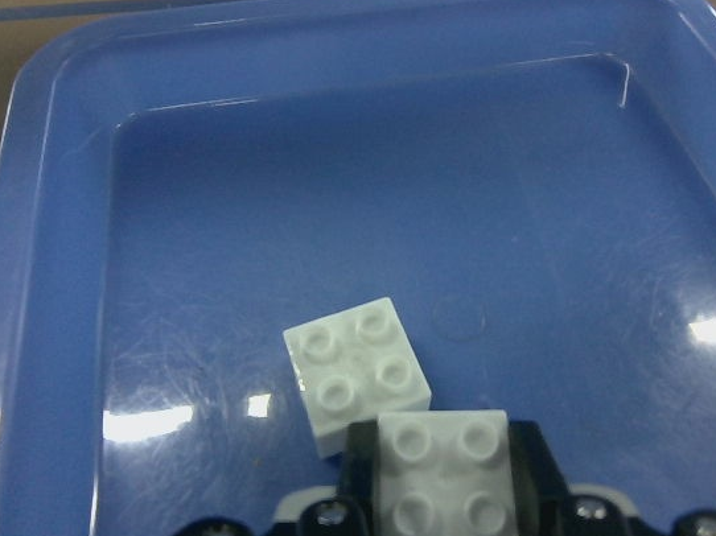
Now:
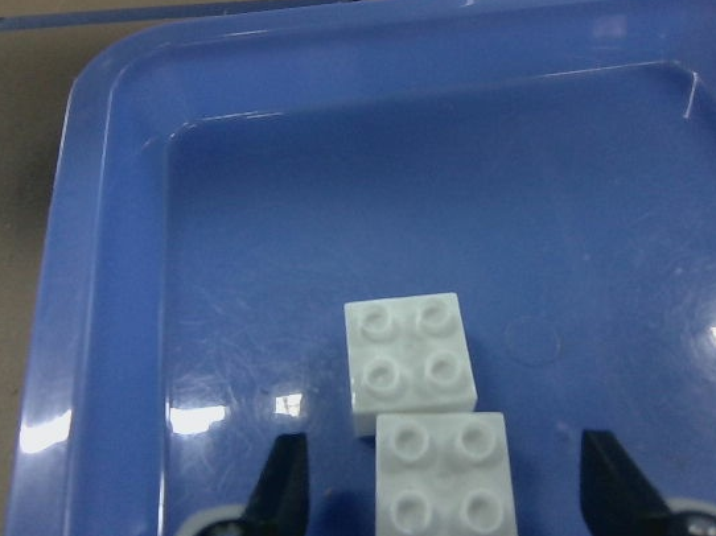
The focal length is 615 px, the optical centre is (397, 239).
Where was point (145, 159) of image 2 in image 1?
[90, 148]
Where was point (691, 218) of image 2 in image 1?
[616, 202]
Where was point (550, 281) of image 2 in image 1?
[479, 263]
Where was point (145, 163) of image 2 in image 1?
[90, 152]
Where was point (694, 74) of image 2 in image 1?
[626, 66]
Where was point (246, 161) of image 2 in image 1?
[190, 151]
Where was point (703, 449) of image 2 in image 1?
[615, 417]
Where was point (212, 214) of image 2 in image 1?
[155, 202]
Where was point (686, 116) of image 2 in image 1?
[621, 106]
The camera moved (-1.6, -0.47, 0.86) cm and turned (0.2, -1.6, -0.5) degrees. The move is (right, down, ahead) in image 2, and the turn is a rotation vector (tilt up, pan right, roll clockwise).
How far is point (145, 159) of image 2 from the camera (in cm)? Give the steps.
Same point in image 1: (90, 148)
Lens distortion: small
Corrected for the turn = (90, 148) rotated by (-0.2, 1.6, 0.5) degrees = (112, 149)
Shift in x = 112 - 145 = -33 px
Pixels from centre = 112 - 397 = -285 px
Depth = (focal length * move right - pixels from centre * move ahead) / shift = (615 * (-1.6) - (-285) * 0.86) / (-33) = (-984 - (-245.1)) / (-33) = -738.9 / (-33) = 22.4 cm
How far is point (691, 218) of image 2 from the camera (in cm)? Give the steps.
Same point in image 1: (616, 202)
Lens distortion: small
Corrected for the turn = (616, 202) rotated by (-0.2, 1.6, 0.5) degrees = (636, 206)
Shift in x = 636 - 691 = -55 px
Pixels from centre = 636 - 397 = 239 px
Depth = (focal length * move right - pixels from centre * move ahead) / shift = (615 * (-1.6) - 239 * 0.86) / (-55) = (-984 - 205.54) / (-55) = -1189.54 / (-55) = 21.6 cm
